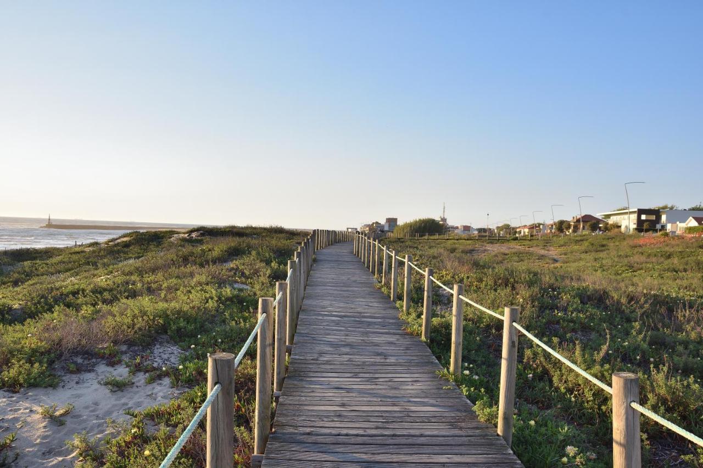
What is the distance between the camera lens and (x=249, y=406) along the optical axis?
16.5 feet

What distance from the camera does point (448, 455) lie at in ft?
12.1

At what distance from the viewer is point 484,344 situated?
24.5 ft

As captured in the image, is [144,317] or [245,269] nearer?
[144,317]

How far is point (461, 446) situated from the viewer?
152 inches

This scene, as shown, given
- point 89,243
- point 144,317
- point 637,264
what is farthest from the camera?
point 89,243

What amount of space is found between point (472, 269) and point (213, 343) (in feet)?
26.9

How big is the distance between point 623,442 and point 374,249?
13238 millimetres

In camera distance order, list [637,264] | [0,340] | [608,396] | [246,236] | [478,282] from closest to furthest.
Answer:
[608,396], [0,340], [478,282], [637,264], [246,236]

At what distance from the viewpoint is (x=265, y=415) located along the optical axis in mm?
3928

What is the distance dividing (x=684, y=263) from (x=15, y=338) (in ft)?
78.6

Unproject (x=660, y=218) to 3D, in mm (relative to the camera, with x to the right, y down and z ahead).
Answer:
(53488, -2753, 71812)

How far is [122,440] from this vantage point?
446cm

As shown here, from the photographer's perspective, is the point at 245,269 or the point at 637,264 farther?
the point at 637,264

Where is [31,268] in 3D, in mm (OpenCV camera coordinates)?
(-14449, 1538, 18766)

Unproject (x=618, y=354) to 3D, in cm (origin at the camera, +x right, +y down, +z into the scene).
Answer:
(452, 205, 704)

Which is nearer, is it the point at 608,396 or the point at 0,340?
the point at 608,396

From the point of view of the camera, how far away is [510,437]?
3.95 meters

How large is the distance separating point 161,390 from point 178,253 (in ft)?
39.4

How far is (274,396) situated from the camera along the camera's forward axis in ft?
16.0

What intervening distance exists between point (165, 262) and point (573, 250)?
26.3 meters

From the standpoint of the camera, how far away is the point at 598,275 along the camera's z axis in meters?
14.8

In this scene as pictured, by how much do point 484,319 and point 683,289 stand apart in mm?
8491
